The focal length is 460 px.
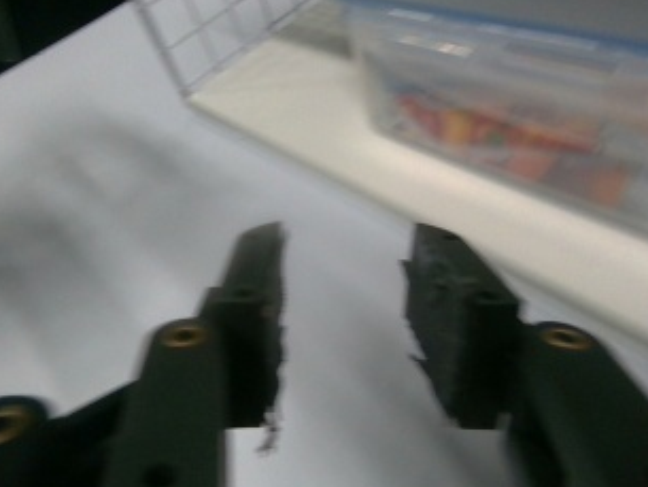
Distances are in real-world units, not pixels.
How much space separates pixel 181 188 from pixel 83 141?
0.350ft

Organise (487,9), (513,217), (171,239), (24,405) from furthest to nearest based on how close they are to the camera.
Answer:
(171,239)
(513,217)
(487,9)
(24,405)

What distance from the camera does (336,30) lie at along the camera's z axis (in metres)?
0.298

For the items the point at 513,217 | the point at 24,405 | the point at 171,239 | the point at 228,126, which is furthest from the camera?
the point at 228,126

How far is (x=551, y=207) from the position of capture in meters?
0.181

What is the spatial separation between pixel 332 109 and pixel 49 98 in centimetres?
25.2

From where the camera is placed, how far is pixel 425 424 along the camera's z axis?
0.500ft

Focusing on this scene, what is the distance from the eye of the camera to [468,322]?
7.4 centimetres

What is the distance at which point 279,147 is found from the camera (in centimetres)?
24.1

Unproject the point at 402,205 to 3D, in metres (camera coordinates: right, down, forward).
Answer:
(0.033, -0.016, 0.198)

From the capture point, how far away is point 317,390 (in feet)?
0.547

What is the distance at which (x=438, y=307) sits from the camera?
3.27 inches

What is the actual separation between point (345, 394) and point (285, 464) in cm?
3.1

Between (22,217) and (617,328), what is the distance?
0.300 metres

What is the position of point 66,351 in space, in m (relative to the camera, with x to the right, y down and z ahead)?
(-0.114, 0.048, 0.198)

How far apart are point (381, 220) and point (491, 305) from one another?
0.455ft

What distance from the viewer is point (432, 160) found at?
0.689 feet

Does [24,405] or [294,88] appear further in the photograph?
[294,88]

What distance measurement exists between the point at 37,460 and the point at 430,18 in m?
0.170

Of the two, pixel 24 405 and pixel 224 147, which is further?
pixel 224 147

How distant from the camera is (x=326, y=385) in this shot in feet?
0.548

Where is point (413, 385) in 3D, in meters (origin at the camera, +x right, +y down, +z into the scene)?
(0.031, 0.049, 0.161)

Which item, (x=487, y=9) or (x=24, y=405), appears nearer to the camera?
(x=24, y=405)
